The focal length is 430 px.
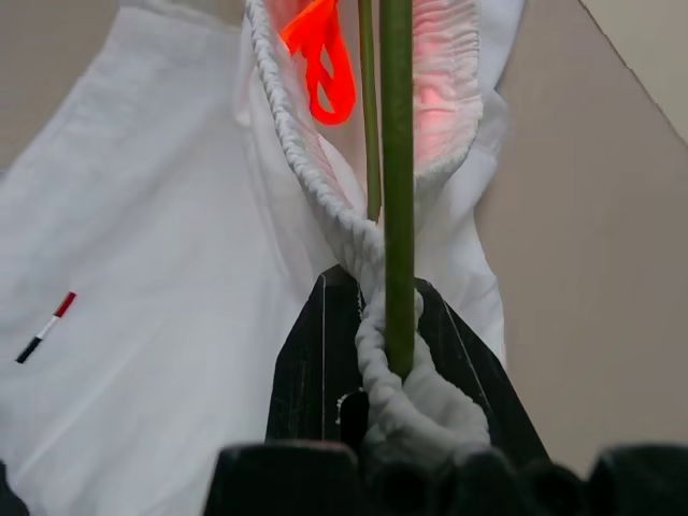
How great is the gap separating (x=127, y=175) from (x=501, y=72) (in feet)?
0.734

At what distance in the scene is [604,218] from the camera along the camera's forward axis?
0.859 ft

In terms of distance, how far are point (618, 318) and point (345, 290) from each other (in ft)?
0.805

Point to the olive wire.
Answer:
(397, 172)

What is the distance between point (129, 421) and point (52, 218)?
0.329 feet

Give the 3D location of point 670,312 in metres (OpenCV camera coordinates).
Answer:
(0.205, 0.034, 0.258)

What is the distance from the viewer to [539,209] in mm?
254

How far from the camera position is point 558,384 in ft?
0.781

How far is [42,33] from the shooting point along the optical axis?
221 mm

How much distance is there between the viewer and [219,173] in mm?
213

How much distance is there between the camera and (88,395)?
18.6 centimetres

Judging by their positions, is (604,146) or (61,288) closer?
(61,288)

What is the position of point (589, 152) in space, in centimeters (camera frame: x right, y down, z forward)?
(16.2, -6.8, 27.0)

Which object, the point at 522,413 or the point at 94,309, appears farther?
the point at 94,309

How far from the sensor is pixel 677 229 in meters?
0.270

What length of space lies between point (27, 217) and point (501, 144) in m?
0.257

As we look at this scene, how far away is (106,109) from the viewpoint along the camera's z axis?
0.703 feet

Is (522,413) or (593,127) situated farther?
(593,127)
